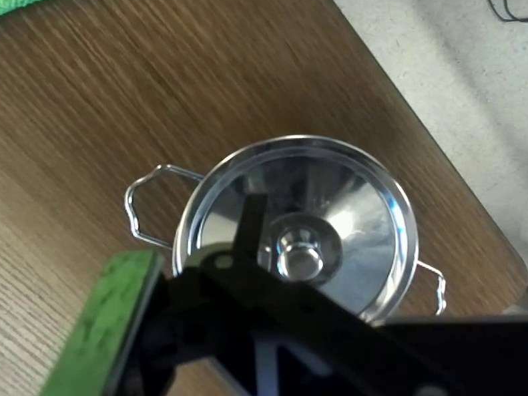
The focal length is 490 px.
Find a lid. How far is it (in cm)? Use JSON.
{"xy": [338, 240], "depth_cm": 21.0}
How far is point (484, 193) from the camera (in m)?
1.107
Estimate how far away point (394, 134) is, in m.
0.231
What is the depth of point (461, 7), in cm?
98.4
